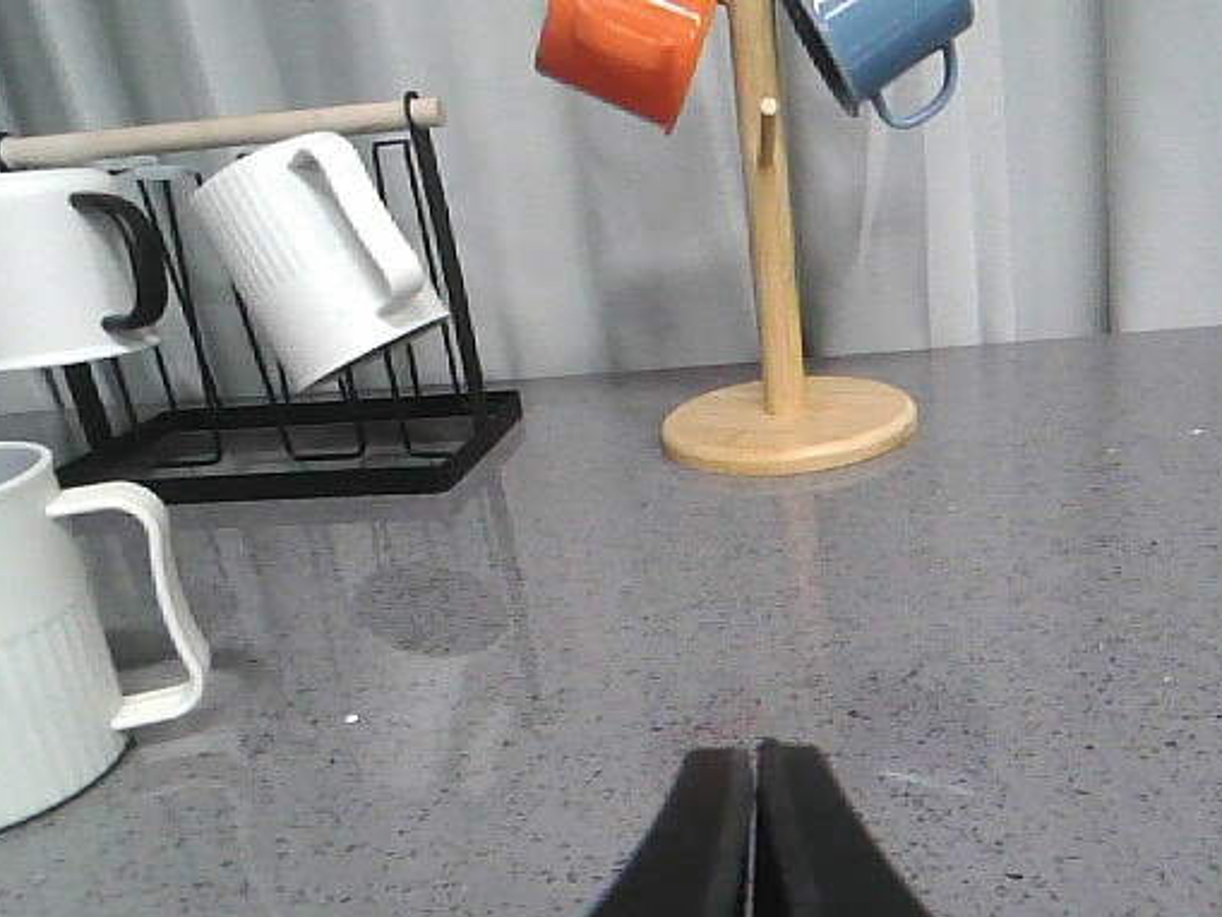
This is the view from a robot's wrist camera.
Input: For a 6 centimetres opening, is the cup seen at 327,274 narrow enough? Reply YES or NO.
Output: NO.
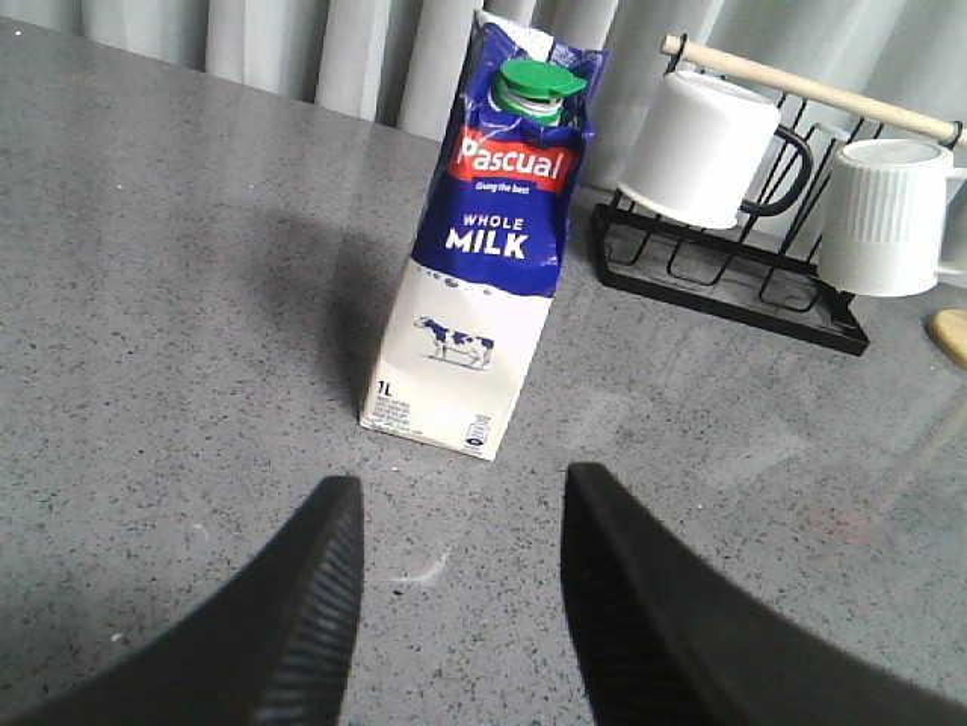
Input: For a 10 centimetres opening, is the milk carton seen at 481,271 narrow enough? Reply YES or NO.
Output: YES.
